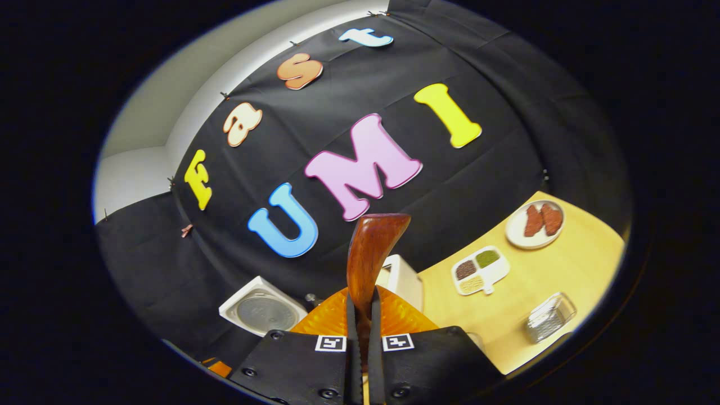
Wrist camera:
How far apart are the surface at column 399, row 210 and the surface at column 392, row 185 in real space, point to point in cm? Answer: 10.5 cm
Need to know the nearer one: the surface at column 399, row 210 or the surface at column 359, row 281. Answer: the surface at column 359, row 281
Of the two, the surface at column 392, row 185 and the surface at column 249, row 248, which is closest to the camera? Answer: the surface at column 392, row 185
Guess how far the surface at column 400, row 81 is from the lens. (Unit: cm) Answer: 53.9 cm
